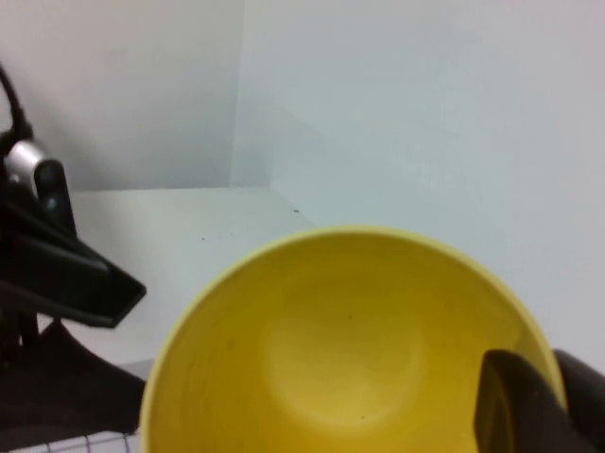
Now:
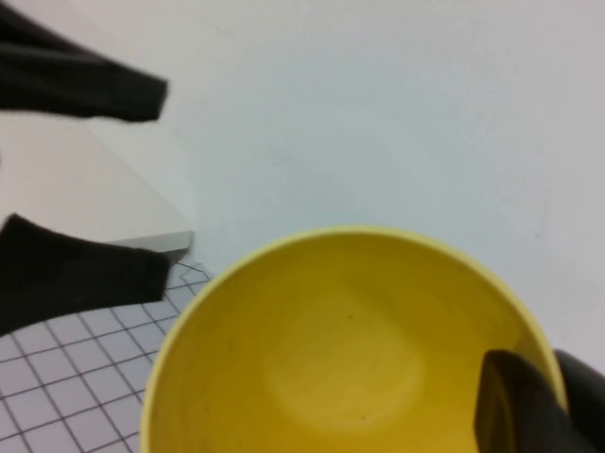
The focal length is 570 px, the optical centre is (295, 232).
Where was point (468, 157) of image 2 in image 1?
out of view
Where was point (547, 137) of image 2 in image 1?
out of view
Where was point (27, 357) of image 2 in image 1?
hidden
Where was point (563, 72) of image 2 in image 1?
out of view
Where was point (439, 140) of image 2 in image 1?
out of view
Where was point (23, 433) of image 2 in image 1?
out of view
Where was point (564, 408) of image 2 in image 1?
on the gripper
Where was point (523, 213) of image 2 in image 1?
out of view
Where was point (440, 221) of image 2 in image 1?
out of view
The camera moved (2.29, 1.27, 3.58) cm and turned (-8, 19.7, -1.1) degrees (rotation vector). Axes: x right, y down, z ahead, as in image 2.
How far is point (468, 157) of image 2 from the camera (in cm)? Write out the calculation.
Match in image 1: out of view, so can't triangulate
Depth by eye ≈ 44.6 cm
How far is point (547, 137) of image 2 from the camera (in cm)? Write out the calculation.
Match in image 1: out of view, so can't triangulate
Depth by eye ≈ 39.9 cm
